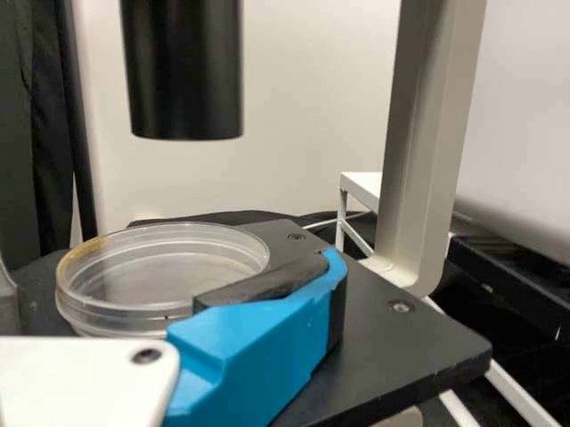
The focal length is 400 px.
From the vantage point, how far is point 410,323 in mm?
186

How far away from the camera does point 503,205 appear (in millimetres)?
332

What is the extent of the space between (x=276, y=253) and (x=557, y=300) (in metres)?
0.176

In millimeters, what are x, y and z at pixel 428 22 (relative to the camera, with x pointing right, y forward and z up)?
(78, 213, 99)

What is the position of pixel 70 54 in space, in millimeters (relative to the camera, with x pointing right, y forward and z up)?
(-454, 869, 335)

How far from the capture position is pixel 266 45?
3.056 feet

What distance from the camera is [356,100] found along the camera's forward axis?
101.2 cm

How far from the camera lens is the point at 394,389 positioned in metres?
0.148

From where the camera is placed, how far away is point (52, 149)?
92.2cm

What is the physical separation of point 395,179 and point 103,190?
34.93 inches

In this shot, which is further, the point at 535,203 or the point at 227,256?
the point at 535,203

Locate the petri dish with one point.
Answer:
(156, 271)

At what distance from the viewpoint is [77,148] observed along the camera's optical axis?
93.1 centimetres

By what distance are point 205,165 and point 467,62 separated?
84.1 cm

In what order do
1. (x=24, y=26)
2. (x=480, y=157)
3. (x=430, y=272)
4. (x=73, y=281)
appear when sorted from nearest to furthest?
(x=73, y=281), (x=430, y=272), (x=480, y=157), (x=24, y=26)

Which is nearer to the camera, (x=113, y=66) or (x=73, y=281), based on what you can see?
(x=73, y=281)

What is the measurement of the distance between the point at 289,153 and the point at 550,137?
763mm

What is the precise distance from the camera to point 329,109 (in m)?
1.009
